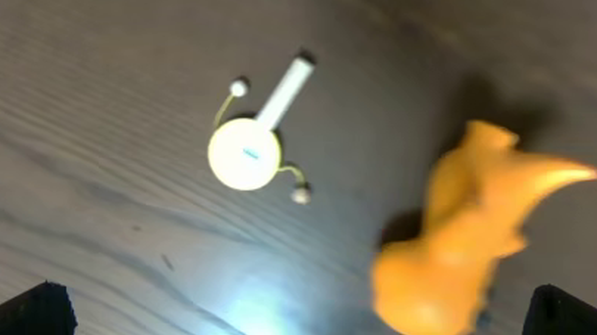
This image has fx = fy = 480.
> My fingers vs the orange animal toy at [491, 182]: how far apart, left to right in inches? Positive means left.
-4.5
> Determine if the end effector, advanced 3 inches along its pointing direction, would still be short of the orange animal toy at [491, 182]. (yes/no)
Yes
